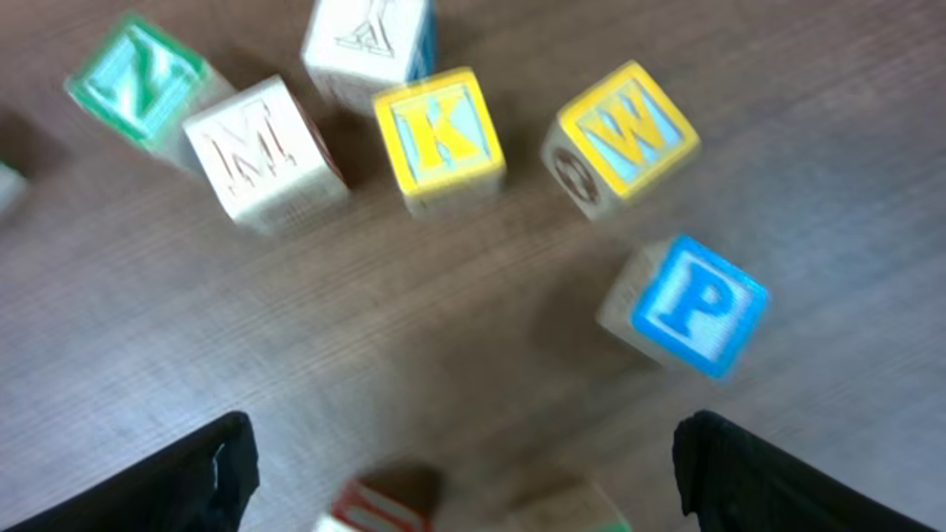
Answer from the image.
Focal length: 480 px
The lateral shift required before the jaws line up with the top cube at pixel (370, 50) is 1 inch to the left.
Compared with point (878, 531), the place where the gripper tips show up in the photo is higher.
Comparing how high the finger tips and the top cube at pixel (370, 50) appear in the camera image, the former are lower.
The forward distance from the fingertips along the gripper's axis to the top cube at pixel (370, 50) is 3 inches.
